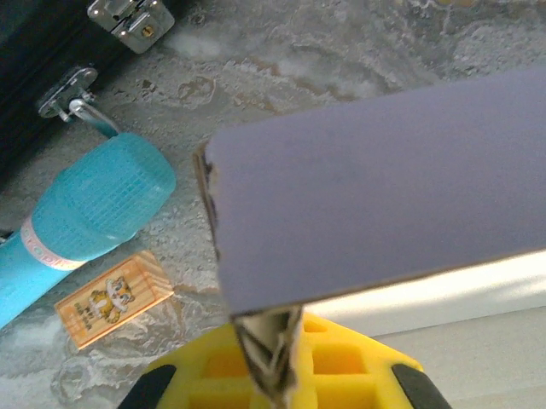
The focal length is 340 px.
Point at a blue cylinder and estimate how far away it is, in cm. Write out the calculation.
Location: (85, 209)
Endpoints: (46, 190), (94, 259)
Size in the image = sqrt((94 - 46)^2 + (259 - 190)^2) = 84 px
True size: about 4.0 cm
Depth = focal length * true size / size in the image = 340 * 4.0 / 84 = 16.2 cm
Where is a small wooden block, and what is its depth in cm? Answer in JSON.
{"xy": [113, 297], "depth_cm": 17.9}
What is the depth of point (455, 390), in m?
0.164
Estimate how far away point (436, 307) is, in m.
0.162
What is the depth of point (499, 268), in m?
0.159
